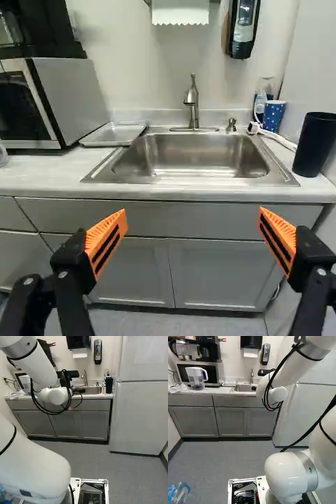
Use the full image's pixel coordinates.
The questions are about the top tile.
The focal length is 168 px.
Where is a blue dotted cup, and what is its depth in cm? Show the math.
Pixel: (273, 116)
Edge pixels: (271, 131), (276, 100)
Apparent span = sqrt((276 - 271)**2 + (131 - 100)**2) = 31 px
True span ~ 13.6 cm
Distance from the camera = focal length * true span / apparent span = 168 * 13.6 / 31 = 73.7 cm
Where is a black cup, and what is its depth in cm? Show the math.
Pixel: (318, 143)
Edge pixels: (308, 177), (327, 112)
Apparent span = sqrt((327 - 308)**2 + (177 - 112)**2) = 68 px
True span ~ 18.4 cm
Distance from the camera = focal length * true span / apparent span = 168 * 18.4 / 68 = 45.5 cm
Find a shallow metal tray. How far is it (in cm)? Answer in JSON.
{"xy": [115, 133], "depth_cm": 85.4}
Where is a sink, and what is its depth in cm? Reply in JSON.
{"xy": [192, 156], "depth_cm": 90.1}
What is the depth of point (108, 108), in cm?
94.4
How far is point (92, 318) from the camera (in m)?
0.87
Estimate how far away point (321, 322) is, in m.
0.08
